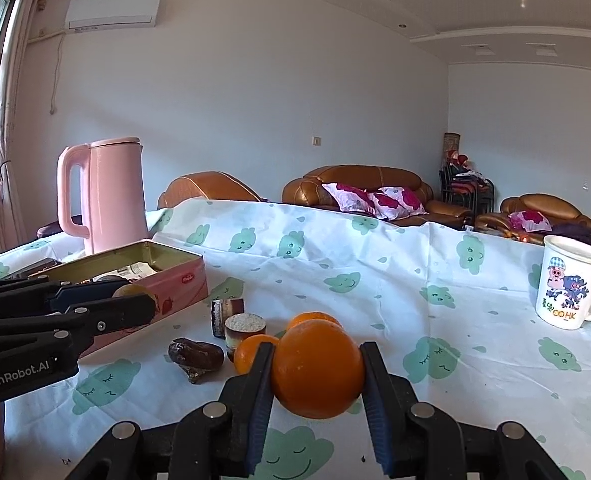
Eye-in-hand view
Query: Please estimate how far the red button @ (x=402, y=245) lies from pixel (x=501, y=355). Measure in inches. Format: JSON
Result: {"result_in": null}
Query: Let me know the depth of pixel (x=498, y=135). Measure in inches. Format: JSON
Result: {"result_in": 141.1}
